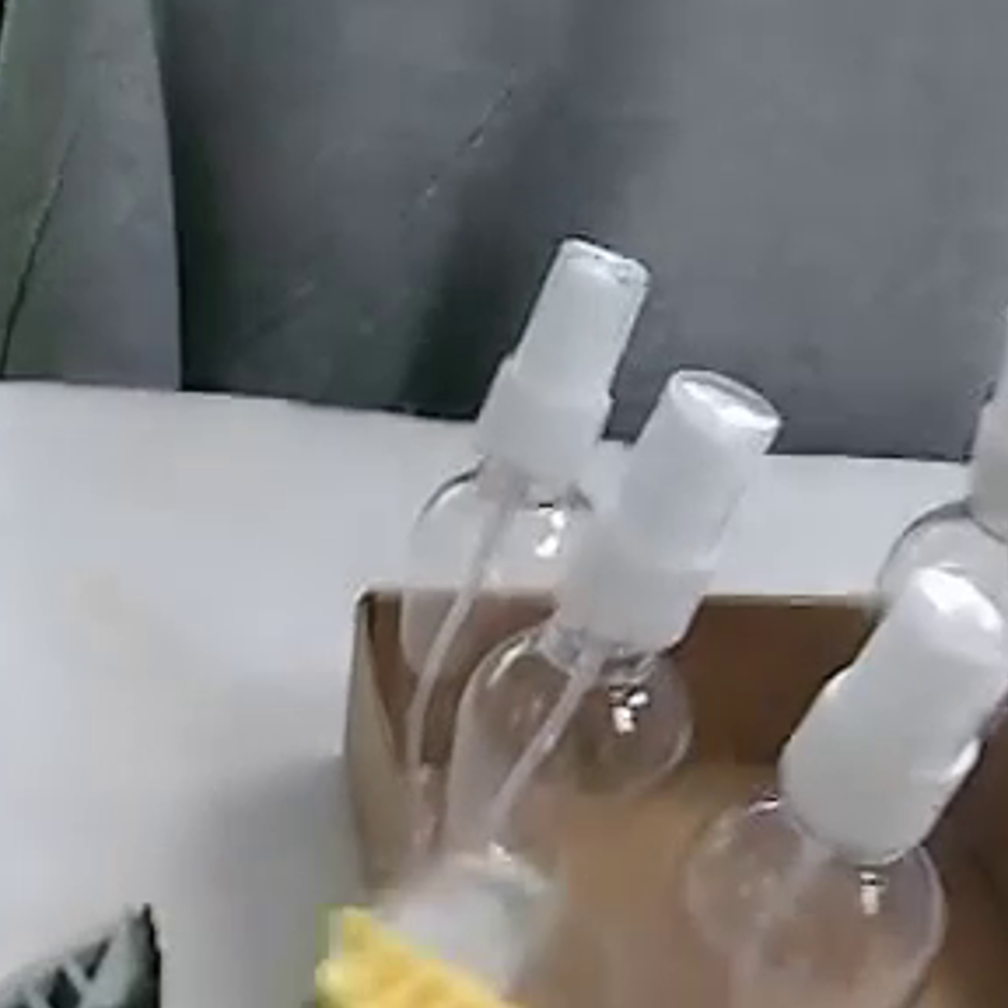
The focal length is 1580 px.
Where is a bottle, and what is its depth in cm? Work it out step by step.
Position in the image: (491, 526)
Edge pixels: (406, 716), (625, 258)
Size in the image = √((625 - 406)² + (716 - 258)²) = 508 px
Actual size ≈ 10.7 cm
Depth = focal length · actual size / size in the image = 1580 · 10.7 / 508 = 33.3 cm
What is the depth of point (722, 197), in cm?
51.0
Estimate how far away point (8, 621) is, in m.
0.415
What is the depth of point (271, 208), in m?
0.545
